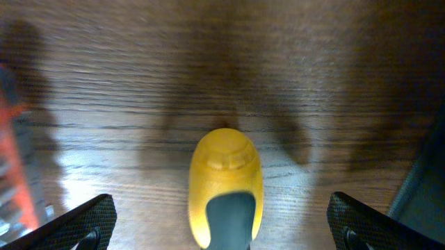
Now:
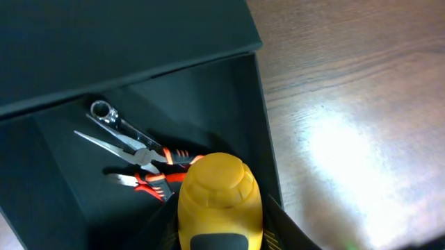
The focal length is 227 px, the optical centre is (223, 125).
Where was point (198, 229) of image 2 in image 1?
moved
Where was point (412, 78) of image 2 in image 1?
out of view
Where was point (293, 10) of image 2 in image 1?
out of view
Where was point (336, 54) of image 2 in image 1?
out of view
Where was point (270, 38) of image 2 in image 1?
out of view
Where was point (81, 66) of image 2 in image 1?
out of view
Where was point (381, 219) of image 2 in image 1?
out of view
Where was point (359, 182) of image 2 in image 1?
out of view
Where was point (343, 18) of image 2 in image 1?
out of view
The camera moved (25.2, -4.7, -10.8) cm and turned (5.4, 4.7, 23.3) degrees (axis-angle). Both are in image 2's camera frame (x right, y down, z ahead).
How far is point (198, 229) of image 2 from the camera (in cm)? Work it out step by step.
Same point in image 1: it moved, so can't triangulate
Depth by eye ≈ 7.2 cm
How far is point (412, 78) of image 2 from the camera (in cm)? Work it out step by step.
Same point in image 1: out of view, so can't triangulate
Depth by eye ≈ 28.8 cm
